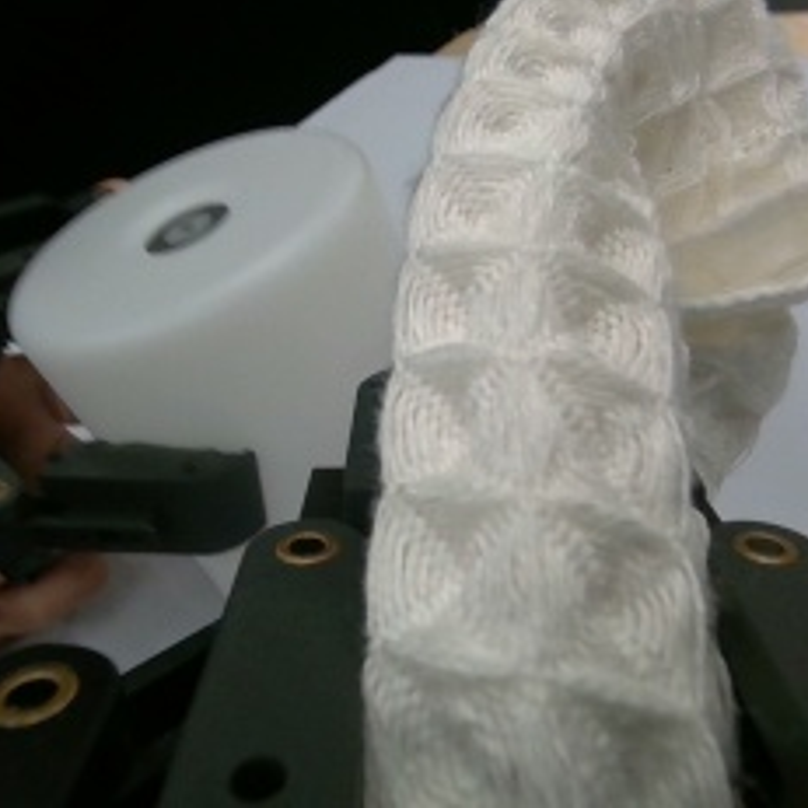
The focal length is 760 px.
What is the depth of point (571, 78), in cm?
8.5
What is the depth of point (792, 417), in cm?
22.6
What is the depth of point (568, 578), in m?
0.06
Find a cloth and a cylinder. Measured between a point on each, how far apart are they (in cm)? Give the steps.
Cloth: at (561, 407), depth ≈ 6.8 cm
Cylinder: at (215, 302), depth ≈ 14.1 cm
Offset across the image ≈ 5.4 cm
Depth offset = 14.1 − 6.8 = 7.3 cm
Distance = √(offset across the image² + depth offset²) = √(5.4² + 7.3²) = 9.1 cm
